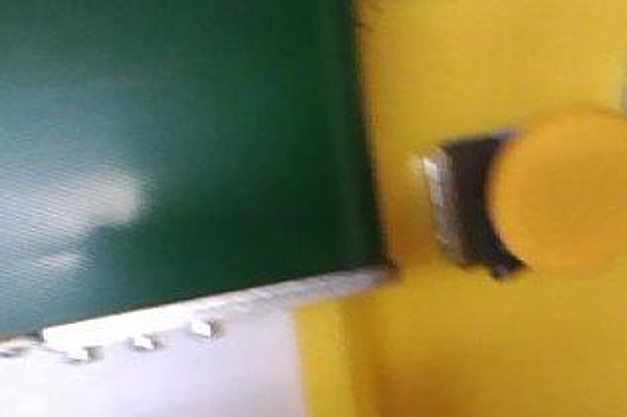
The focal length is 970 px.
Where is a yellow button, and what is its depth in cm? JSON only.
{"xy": [576, 181], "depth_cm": 21.8}
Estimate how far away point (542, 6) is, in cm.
28.8
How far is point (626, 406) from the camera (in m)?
0.302
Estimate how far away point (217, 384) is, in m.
0.292
